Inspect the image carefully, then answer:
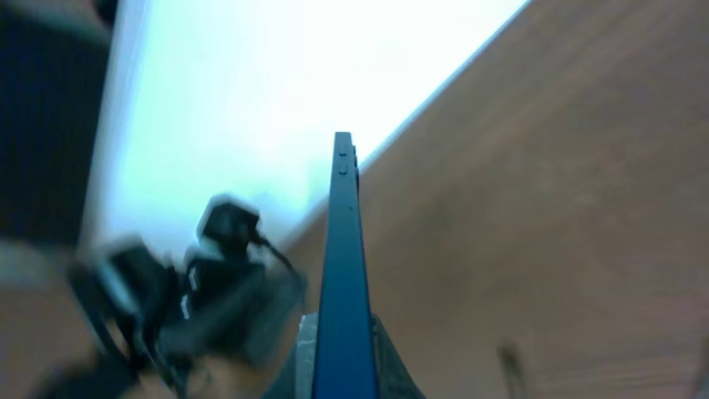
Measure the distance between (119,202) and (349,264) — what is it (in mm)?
672

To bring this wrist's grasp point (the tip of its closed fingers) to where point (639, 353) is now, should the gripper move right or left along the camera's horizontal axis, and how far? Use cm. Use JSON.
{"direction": "right", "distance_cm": 22.0}

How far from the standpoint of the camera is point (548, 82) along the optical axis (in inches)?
15.01

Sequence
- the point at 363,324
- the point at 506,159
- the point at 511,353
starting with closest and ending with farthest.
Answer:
the point at 363,324 → the point at 511,353 → the point at 506,159

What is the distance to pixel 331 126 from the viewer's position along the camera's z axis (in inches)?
21.59

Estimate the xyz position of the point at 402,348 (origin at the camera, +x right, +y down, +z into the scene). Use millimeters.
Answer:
(68, 199, 476)

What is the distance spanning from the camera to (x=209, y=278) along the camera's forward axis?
265 millimetres

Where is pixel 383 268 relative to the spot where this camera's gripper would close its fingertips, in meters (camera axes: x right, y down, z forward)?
(0.049, 0.072, 0.450)

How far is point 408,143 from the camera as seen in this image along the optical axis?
557 mm

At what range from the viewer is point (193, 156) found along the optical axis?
21.96 inches

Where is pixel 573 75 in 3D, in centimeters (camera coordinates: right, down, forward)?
(22.4, -12.3, 35.9)

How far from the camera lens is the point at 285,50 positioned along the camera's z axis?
431mm

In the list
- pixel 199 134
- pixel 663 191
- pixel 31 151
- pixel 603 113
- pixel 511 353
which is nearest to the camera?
pixel 663 191

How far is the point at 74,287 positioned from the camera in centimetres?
30.0

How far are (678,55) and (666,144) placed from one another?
7.5cm

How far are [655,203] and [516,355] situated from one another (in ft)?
0.59

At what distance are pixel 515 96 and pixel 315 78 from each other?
247 mm

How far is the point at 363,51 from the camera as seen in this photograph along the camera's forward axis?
44.8cm

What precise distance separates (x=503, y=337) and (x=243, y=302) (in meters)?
0.26

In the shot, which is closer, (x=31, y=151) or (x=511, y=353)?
(x=511, y=353)

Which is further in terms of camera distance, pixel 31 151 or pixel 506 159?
pixel 31 151

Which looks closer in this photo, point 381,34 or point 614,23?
point 614,23

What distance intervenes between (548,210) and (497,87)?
0.558 ft

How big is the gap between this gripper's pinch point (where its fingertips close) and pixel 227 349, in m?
0.20

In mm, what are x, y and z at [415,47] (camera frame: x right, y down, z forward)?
(82, -192, 454)

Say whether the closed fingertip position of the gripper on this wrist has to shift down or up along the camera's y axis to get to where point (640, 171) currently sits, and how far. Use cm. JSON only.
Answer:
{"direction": "up", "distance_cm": 5.7}

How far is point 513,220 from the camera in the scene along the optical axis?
382 millimetres
